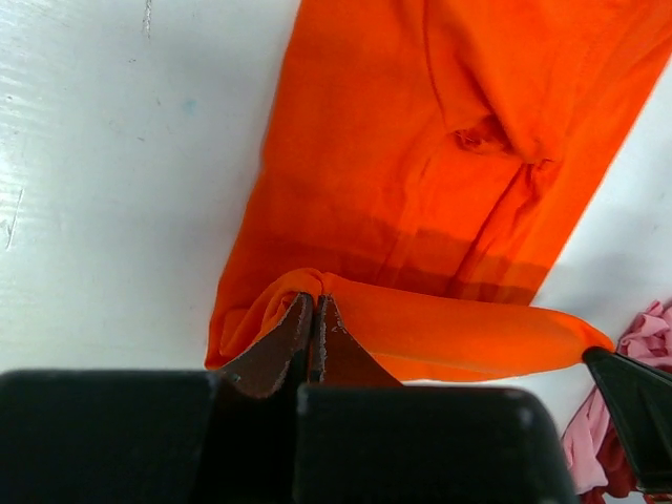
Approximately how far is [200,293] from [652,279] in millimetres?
484

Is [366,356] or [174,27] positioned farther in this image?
[174,27]

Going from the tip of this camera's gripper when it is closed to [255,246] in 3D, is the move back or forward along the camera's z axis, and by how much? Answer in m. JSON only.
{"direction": "forward", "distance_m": 0.049}

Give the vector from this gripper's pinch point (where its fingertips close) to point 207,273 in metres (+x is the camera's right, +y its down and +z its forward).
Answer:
(-0.055, -0.009, 0.047)

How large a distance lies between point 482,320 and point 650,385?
0.448ft

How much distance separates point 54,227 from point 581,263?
15.05 inches

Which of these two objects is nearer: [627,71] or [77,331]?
[77,331]

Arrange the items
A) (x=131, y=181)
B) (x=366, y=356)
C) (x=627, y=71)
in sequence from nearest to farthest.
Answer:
1. (x=366, y=356)
2. (x=131, y=181)
3. (x=627, y=71)

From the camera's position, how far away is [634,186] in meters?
0.346

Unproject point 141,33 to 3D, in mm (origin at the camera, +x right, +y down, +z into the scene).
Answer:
(-69, -79, 144)

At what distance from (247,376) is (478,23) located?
0.194 m

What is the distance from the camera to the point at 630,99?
277 mm

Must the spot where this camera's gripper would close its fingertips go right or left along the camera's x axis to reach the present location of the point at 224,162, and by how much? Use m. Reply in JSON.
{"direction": "left", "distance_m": 0.042}

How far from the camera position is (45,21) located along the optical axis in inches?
5.18

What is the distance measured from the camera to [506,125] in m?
0.213

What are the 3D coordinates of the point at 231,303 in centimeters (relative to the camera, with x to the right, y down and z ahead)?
(-5.1, 2.4, 20.4)

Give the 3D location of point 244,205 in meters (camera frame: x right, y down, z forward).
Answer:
(-0.042, -0.023, 0.190)

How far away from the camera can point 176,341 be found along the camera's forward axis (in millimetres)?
204

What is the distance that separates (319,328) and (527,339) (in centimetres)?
18.1

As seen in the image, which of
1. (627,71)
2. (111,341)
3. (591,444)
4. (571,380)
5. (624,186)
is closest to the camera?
(111,341)

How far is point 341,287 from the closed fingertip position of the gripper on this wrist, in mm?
26

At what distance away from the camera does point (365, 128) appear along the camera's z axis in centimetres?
19.7

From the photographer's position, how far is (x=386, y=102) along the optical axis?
195mm

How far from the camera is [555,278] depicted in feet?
1.145

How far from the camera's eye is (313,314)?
12.5cm

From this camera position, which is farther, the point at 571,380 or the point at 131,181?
the point at 571,380

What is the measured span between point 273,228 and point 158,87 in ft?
0.253
